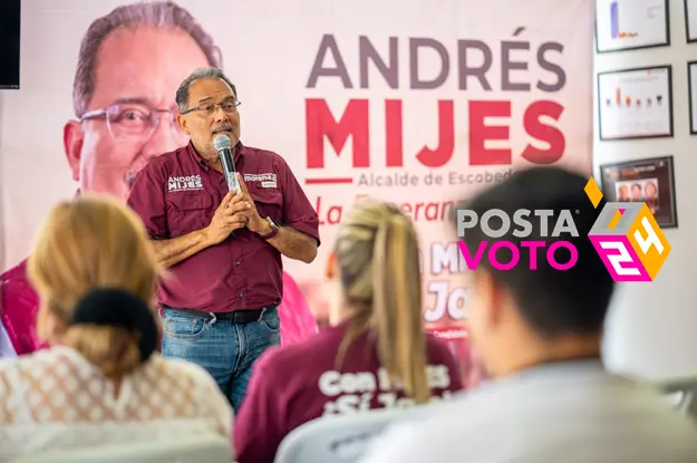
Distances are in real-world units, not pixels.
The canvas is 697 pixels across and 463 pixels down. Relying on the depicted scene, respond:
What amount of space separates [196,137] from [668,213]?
3.32 metres

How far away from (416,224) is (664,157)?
1.73m

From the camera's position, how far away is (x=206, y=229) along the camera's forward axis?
6073 mm

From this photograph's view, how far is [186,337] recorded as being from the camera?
6077 mm

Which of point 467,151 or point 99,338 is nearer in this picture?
point 99,338

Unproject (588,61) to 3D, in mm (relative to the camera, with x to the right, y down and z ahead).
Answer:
(1178, -833, 8309)

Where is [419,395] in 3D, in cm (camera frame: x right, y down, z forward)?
(17, 39, 400)

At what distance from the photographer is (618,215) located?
877 centimetres

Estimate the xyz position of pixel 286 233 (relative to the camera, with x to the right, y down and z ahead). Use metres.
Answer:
(-0.23, 0.01, 6.27)

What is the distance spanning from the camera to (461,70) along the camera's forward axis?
788 cm

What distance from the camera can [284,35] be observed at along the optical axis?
7.25m

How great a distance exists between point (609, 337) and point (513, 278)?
6.45 metres

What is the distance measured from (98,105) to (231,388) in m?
1.33

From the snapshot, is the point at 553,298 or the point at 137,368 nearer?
the point at 553,298

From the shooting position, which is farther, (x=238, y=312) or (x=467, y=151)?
(x=467, y=151)

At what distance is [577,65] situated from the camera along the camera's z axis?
8272mm

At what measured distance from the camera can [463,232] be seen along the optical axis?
259cm

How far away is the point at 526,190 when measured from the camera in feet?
8.04

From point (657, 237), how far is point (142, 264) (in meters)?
5.87

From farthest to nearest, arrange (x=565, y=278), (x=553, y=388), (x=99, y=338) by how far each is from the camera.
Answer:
(x=99, y=338) > (x=565, y=278) > (x=553, y=388)

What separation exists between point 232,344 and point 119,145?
3.77 feet

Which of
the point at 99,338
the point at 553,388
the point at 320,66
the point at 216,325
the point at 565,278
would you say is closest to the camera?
the point at 553,388

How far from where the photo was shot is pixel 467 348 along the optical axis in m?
7.88
